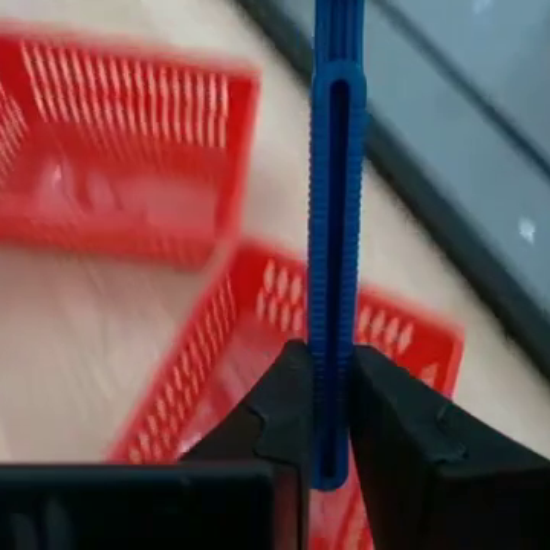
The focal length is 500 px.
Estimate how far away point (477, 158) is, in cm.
146.5
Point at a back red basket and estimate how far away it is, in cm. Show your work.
Pixel: (83, 153)
Endpoints: (65, 247), (96, 41)
Apparent size = sqrt((96 - 65)^2 + (247 - 41)^2) = 208 px
Physical size: about 11.3 cm
Distance = focal length * physical size / apparent size = 500 * 11.3 / 208 = 27.2 cm
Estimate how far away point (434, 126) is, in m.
1.50
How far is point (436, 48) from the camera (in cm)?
165.8
